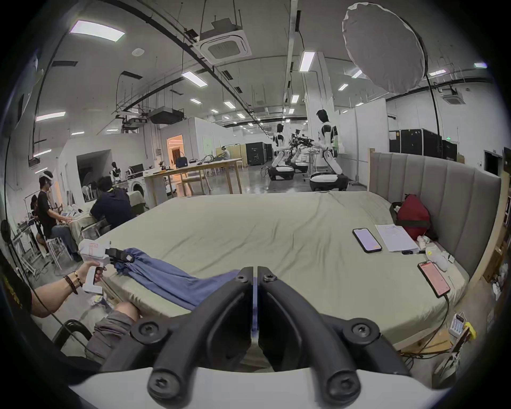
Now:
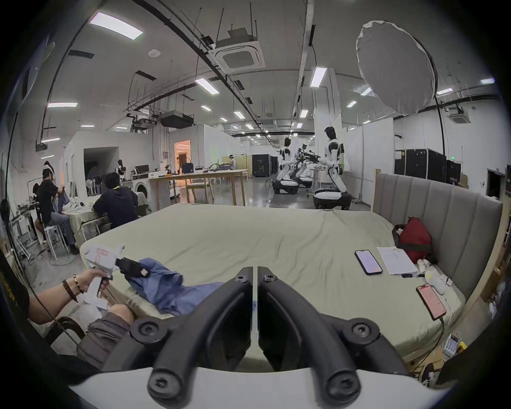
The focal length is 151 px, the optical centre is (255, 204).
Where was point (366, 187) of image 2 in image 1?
[362, 168]
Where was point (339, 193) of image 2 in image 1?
[335, 175]
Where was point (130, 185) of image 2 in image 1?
[126, 186]
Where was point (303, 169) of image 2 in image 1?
[298, 154]
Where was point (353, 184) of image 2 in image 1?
[349, 166]
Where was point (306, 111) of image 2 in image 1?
[297, 96]
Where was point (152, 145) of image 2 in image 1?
[144, 144]
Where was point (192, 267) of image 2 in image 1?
[190, 256]
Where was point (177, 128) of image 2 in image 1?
[168, 124]
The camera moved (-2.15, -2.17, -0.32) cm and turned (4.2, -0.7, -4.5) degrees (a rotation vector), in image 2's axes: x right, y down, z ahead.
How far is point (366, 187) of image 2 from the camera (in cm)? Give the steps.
Match in image 1: (362, 168)
Lens distortion: too large to triangulate
Depth ~ 272.8 cm
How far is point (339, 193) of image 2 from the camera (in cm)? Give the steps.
Match in image 1: (335, 175)
Lens distortion: too large to triangulate
Depth ~ 241.0 cm
